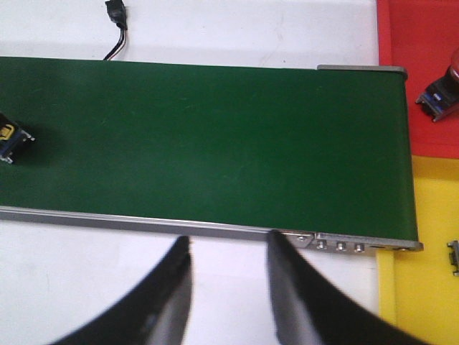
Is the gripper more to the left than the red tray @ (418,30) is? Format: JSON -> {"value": true}
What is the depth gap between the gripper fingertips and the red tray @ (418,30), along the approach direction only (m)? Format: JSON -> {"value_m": 0.348}
